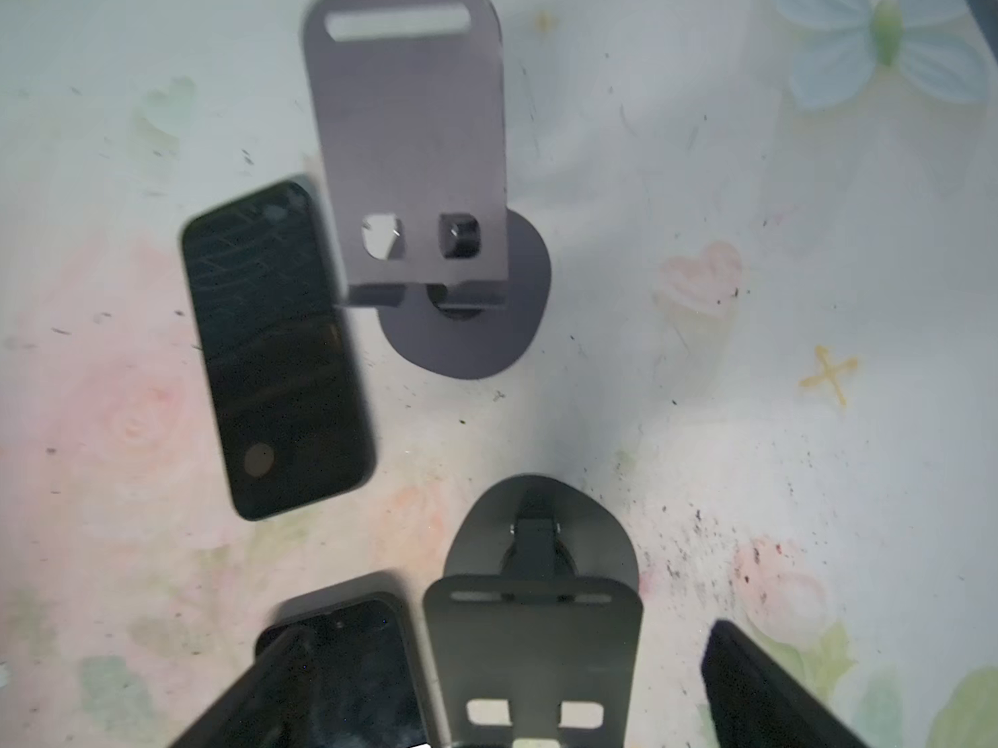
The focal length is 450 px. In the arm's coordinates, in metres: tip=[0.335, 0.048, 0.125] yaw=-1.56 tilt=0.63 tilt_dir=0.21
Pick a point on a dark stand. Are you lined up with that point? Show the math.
Dark stand: pixel (534, 651)
Spot straight below the gripper: (509, 613)
Error right in the picture ≈ 0.006 m
Error up in the picture ≈ -0.012 m
Picture right, in the arm's axes = (cos(yaw), sin(yaw)) = (cos(-1.56), sin(-1.56)) = (0.011, -1.000)
Picture up, in the arm's axes = (-sin(yaw), cos(yaw)) = (1.000, 0.011)
Move = error right × picture right + error up × picture up = 0.006 × (0.011, -1.000) + (-0.012) × (1.000, 0.011) = (-0.012, -0.006) m
Goal = tip + move = (0.335, 0.048) + (-0.012, -0.006) = (0.323, 0.042) m
Distance to move = √((-0.012)² + (-0.006)²) = 0.013 m
Lined up (within 0.02 m)? 0.013 < 0.02, so yes
